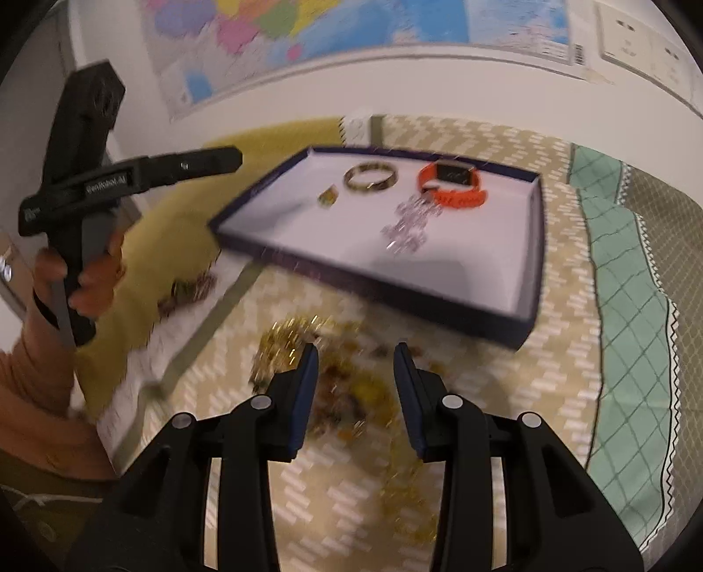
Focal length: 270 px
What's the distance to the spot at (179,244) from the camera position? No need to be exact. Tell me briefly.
About 12 inches.
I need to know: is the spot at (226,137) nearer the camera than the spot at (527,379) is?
No.
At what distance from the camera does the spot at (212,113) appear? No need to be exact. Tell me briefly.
About 19 inches.
